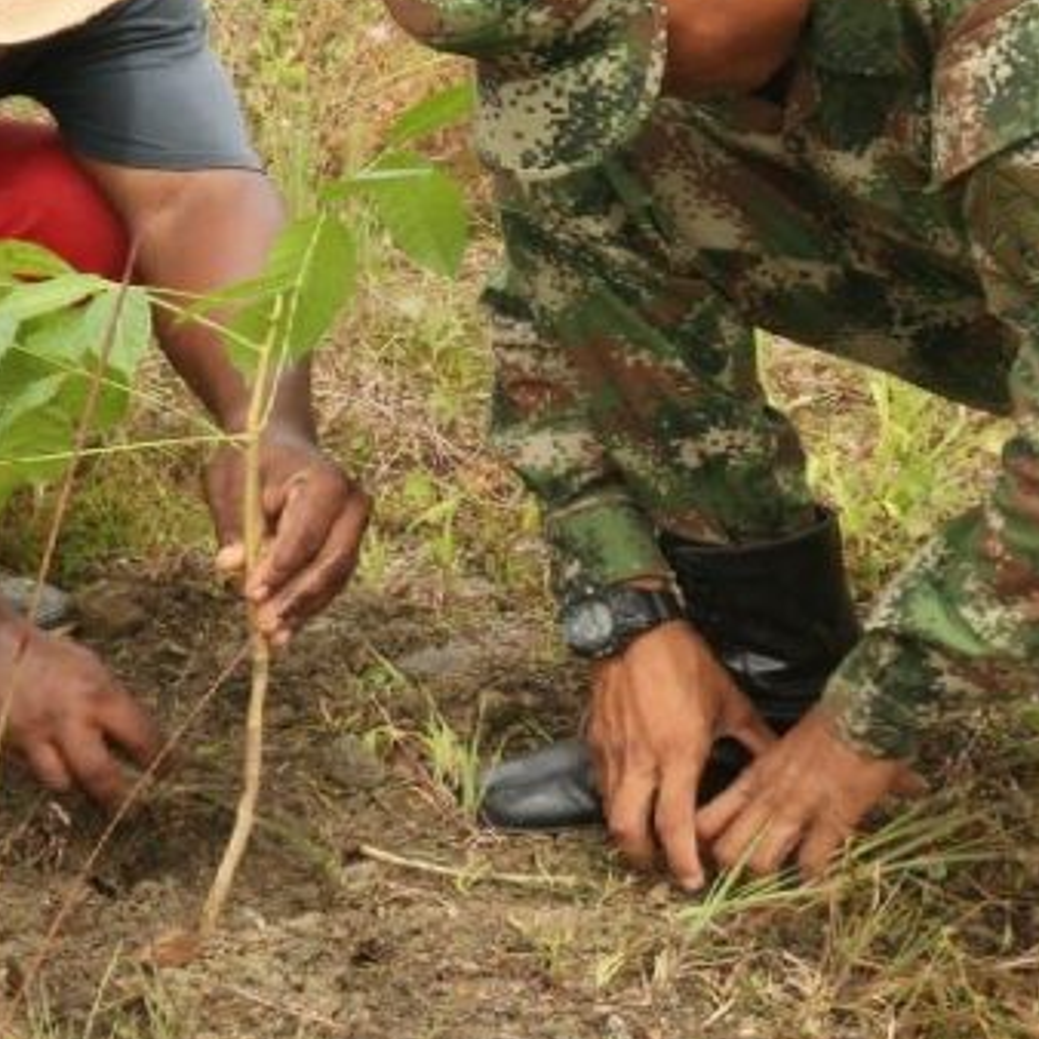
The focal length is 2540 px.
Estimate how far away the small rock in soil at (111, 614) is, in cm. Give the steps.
Edges: (77, 611), (146, 611)
Physical span ≈ 8.2 cm
Apparent span = 146 - 77 = 69 px
Depth = focal length * physical span / apparent span = 2540 * 8.2 / 69 = 301.9 cm
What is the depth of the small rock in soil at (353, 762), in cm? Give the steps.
Edges: (321, 764), (385, 764)
Physical span ≈ 6.7 cm
Apparent span = 385 - 321 = 64 px
Depth = focal length * physical span / apparent span = 2540 * 6.7 / 64 = 265.9 cm
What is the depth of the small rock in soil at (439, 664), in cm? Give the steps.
Edges: (399, 671), (481, 652)
Physical span ≈ 9.6 cm
Apparent span = sqrt((481 - 399)^2 + (671 - 652)^2) = 84 px
Depth = focal length * physical span / apparent span = 2540 * 9.6 / 84 = 290.3 cm
